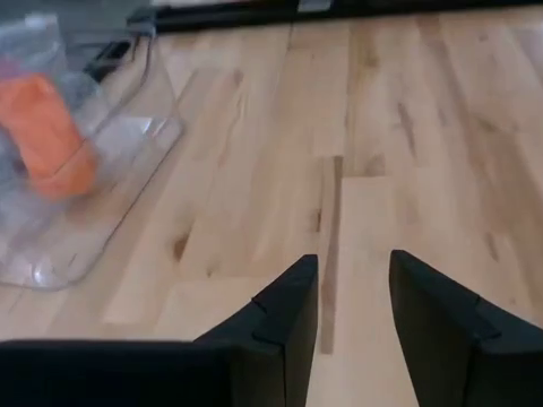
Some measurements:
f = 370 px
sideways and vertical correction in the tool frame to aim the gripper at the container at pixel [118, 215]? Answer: Left by 21.0 cm, down by 7.2 cm
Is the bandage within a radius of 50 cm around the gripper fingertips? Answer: Yes
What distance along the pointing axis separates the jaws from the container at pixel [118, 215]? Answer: 23.1 cm
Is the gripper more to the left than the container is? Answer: No
